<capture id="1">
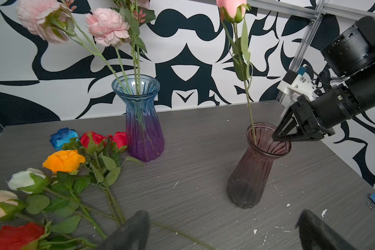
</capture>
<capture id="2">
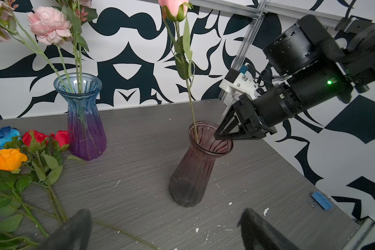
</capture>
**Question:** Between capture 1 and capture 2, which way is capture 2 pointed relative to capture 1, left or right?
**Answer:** Right.

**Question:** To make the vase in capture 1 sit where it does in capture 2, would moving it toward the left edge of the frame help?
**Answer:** Yes.

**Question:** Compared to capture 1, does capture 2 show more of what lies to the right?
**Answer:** Yes.

